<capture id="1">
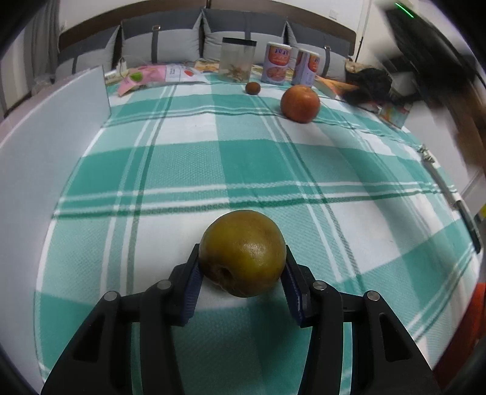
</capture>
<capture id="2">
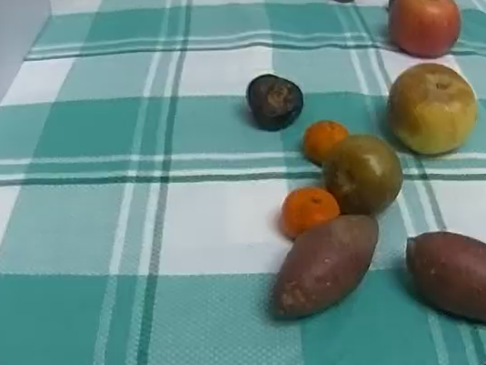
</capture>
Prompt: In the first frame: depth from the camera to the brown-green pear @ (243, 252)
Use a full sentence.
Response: The brown-green pear @ (243, 252) appears at a camera distance of 87 mm.

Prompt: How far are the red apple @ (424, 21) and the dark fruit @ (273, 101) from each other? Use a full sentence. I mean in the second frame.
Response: Measured in 3D, the distance from the red apple @ (424, 21) to the dark fruit @ (273, 101) is 174 mm.

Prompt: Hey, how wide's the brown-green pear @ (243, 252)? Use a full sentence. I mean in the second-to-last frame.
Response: The width of the brown-green pear @ (243, 252) is 46 mm.

